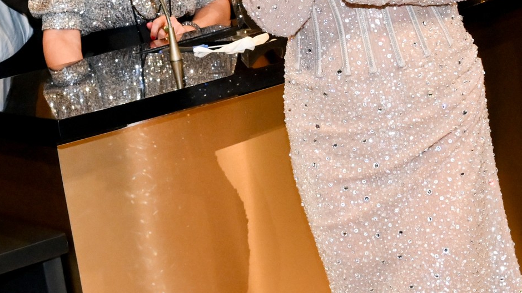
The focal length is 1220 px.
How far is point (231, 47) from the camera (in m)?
3.158
